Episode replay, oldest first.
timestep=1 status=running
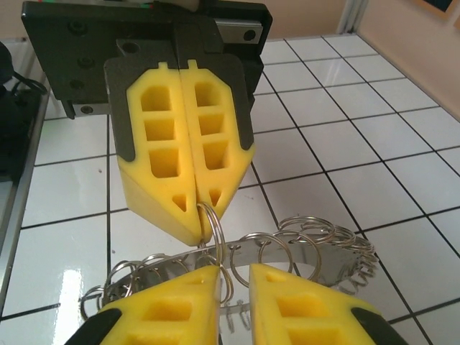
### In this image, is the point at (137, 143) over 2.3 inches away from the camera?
yes

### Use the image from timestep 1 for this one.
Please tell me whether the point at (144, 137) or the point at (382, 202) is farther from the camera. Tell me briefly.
The point at (382, 202) is farther.

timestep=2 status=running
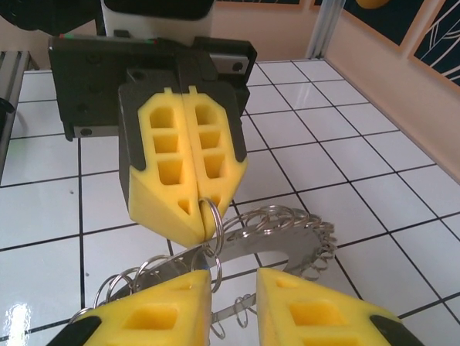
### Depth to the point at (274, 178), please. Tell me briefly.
Approximately 18.7 inches.

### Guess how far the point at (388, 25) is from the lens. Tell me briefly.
25.9 inches, roughly.

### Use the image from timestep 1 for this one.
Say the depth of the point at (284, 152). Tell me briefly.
Close to 17.0 inches.

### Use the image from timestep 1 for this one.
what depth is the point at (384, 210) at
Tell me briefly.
About 14.8 inches from the camera.

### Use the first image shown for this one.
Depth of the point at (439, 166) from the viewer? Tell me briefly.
Depth: 17.1 inches.

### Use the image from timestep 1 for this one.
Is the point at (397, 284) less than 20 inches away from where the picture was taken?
yes

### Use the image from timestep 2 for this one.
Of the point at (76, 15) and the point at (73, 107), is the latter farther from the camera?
no

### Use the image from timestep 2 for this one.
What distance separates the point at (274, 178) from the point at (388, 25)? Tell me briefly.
About 18.4 inches apart.

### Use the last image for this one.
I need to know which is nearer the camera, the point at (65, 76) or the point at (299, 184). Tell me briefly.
Pretty sure it's the point at (65, 76).

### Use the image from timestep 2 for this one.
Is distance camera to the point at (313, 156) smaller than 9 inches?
no

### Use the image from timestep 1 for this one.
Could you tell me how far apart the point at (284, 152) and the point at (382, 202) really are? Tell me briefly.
About 6.0 inches, straight-line.

